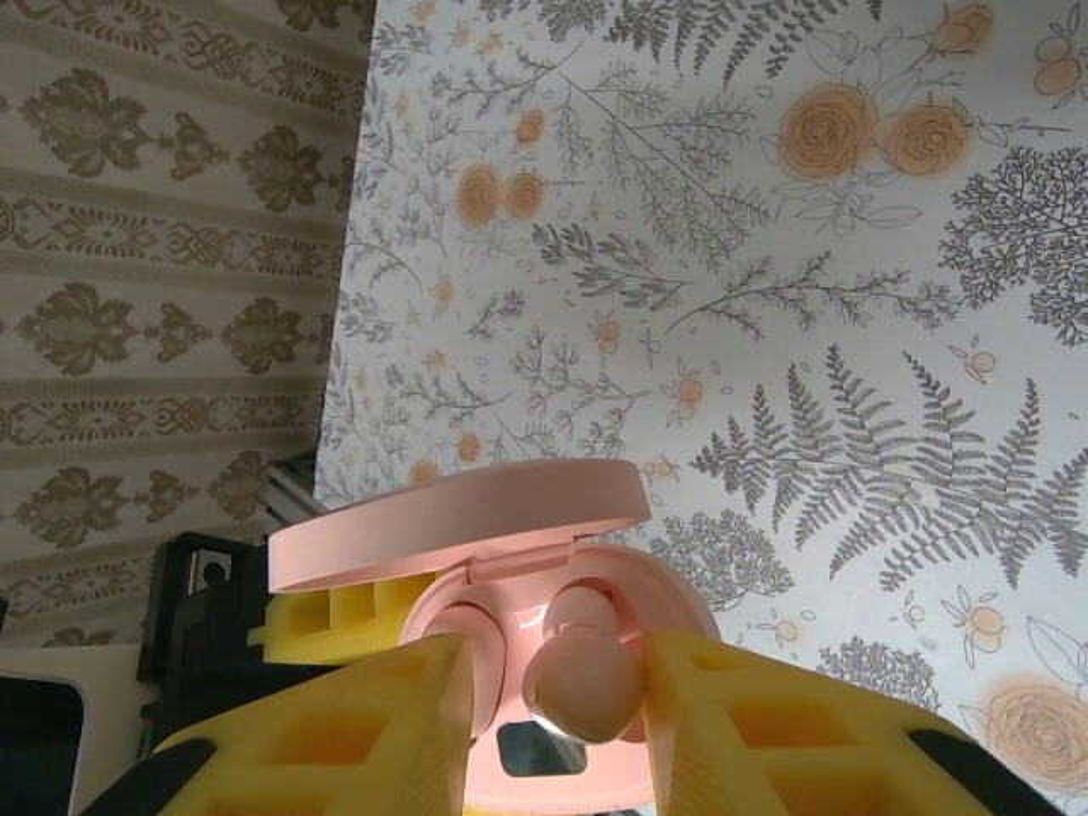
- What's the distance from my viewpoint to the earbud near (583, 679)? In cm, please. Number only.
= 8.1
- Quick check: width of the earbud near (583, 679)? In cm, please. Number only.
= 1.4
